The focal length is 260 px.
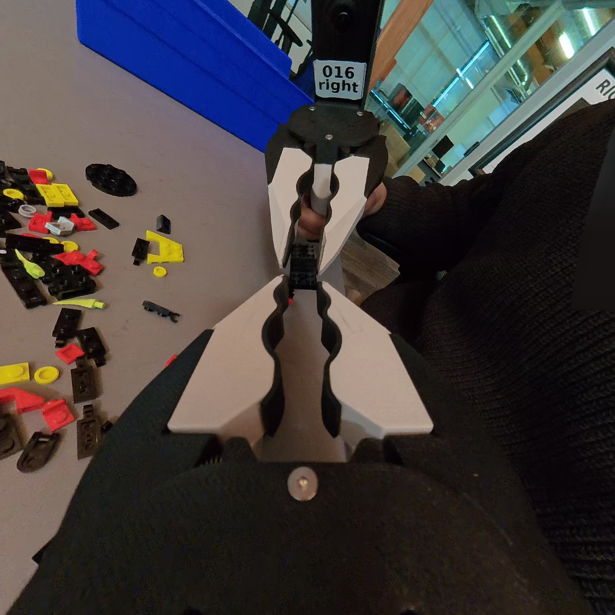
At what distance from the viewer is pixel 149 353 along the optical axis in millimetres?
151

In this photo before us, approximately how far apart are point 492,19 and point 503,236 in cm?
577.1

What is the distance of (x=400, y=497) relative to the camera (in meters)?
0.048

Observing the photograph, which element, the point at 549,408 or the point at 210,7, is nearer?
the point at 549,408

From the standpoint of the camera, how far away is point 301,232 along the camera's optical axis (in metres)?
0.269

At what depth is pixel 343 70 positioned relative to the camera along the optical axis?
0.633ft

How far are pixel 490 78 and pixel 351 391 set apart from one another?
4618 millimetres

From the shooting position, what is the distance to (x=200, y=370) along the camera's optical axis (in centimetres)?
7.9

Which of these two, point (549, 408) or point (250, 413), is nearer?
point (250, 413)

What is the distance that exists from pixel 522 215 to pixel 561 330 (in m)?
0.120

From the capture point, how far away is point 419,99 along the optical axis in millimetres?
4644

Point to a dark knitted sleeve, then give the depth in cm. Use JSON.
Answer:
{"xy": [482, 233], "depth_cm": 27.4}

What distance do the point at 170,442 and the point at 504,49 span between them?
230.94 inches

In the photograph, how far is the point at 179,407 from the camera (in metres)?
0.068

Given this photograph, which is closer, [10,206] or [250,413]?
[250,413]

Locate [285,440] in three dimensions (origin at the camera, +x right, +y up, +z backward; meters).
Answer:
(-0.015, -0.088, -0.171)

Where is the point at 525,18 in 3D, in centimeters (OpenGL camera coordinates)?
(267.0, 353.6, -315.6)

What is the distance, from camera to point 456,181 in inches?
106.63
